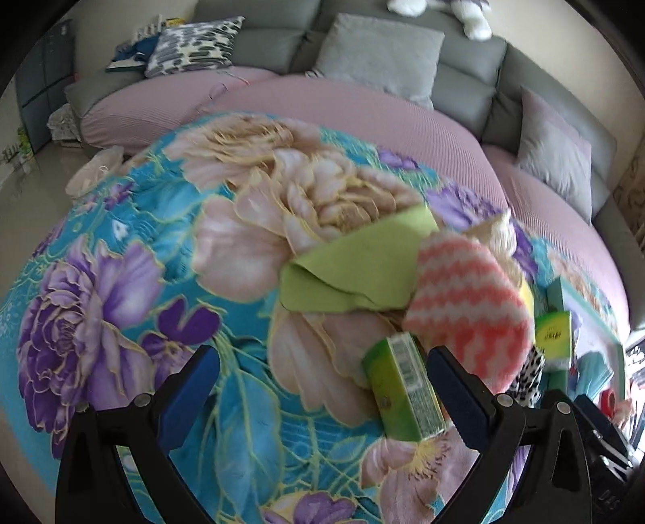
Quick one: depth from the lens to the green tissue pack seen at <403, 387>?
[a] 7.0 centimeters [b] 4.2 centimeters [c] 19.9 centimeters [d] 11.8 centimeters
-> d
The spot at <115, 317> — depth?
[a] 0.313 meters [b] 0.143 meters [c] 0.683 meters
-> b
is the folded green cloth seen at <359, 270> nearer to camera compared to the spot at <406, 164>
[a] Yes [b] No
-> a
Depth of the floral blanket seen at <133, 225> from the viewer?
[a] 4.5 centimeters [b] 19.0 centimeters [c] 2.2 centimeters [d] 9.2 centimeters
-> b
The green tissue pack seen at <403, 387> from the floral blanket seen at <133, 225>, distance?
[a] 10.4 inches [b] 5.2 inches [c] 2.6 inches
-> a
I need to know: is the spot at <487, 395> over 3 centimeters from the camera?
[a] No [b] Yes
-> b
